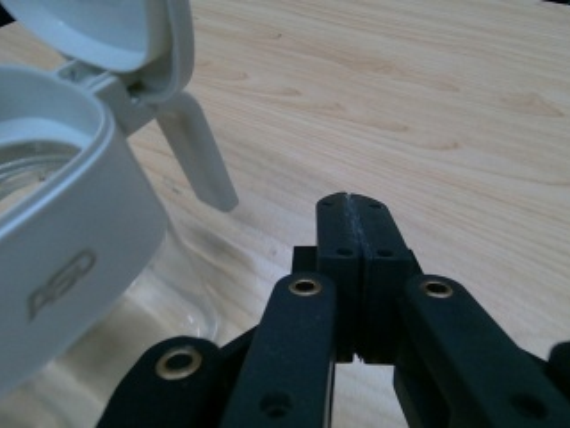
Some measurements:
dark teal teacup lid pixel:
No dark teal teacup lid in this image.
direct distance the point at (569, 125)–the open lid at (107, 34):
10.2 inches.
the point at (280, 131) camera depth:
10.2 inches.
